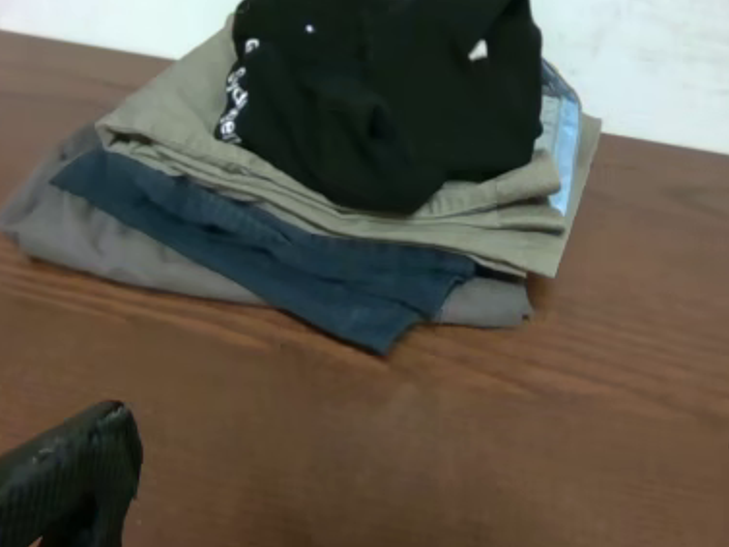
Q: Say whether the grey garment at (x=62, y=230) is left of the gripper. Answer yes or no.
A: yes
Q: How much reach is still needed along the approach axis to get level with the grey garment at (x=62, y=230) (millimeters)?
A: roughly 229 millimeters
